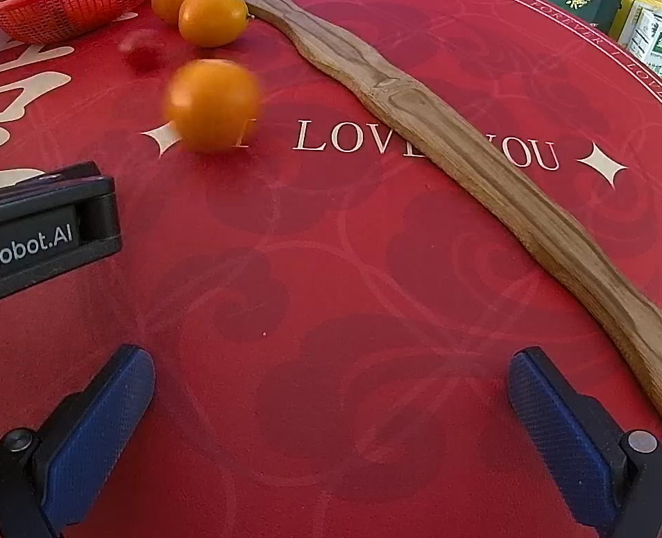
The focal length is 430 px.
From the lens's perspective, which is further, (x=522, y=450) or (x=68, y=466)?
(x=522, y=450)

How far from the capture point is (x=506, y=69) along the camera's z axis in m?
0.198

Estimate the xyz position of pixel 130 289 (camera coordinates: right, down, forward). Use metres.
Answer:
(-0.065, 0.008, 0.129)

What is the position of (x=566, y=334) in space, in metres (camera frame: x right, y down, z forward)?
(0.075, 0.022, 0.121)

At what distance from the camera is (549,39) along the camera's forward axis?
223 mm

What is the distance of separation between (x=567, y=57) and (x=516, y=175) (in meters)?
0.140

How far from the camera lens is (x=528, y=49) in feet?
0.698

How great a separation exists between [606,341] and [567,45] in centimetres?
20.8

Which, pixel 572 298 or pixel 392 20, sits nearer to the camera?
pixel 572 298

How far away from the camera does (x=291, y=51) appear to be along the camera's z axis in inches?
7.92

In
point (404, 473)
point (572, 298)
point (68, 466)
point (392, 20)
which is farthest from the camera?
point (392, 20)

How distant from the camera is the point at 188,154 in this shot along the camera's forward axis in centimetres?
16.0

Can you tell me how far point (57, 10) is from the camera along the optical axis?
0.615 feet

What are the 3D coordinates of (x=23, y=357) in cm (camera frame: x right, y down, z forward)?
(-10.2, 3.2, 11.4)

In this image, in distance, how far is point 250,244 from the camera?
13.8 cm

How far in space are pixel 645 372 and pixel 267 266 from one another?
126mm

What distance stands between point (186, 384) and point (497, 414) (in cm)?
8.8

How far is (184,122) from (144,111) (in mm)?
53

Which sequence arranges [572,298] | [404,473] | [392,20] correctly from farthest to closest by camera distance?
1. [392,20]
2. [572,298]
3. [404,473]

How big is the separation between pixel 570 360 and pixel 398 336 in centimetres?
5.6

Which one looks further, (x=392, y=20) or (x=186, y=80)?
(x=392, y=20)

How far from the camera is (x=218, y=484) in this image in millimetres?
100

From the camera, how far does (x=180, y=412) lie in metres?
0.109
